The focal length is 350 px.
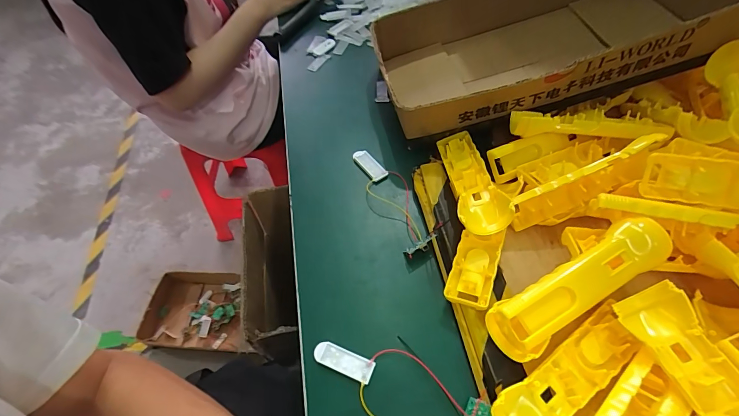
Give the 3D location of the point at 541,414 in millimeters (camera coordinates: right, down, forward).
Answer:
(140, 167, 287)

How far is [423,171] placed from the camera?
44.6 centimetres

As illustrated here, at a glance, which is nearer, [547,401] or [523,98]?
[547,401]

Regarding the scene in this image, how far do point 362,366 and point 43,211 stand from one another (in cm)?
164.9

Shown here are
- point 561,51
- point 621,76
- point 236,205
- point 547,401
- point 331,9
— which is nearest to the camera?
point 547,401

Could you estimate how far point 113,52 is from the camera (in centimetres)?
60.8

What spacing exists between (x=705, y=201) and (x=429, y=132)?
27.8cm

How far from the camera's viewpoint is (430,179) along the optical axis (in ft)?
1.43

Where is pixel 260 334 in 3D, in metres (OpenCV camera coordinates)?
(-0.163, 0.188, 0.527)

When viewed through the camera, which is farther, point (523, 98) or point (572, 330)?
point (523, 98)

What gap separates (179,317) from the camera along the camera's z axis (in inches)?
42.78

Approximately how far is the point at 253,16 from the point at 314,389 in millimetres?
668

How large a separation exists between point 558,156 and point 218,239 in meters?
1.15

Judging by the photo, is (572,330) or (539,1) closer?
(572,330)

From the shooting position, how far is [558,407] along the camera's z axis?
29.0cm

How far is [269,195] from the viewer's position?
26.85 inches

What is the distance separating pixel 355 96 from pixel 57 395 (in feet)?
1.65

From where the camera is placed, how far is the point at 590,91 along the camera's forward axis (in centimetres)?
43.8

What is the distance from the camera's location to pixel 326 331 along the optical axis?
13.81 inches

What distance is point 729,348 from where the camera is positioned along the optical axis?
0.29 meters

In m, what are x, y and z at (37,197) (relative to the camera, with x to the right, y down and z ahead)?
(-1.324, -0.042, 1.410)

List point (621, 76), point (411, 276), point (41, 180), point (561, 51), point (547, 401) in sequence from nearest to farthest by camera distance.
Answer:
point (547, 401) → point (411, 276) → point (621, 76) → point (561, 51) → point (41, 180)

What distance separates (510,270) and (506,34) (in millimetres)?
380
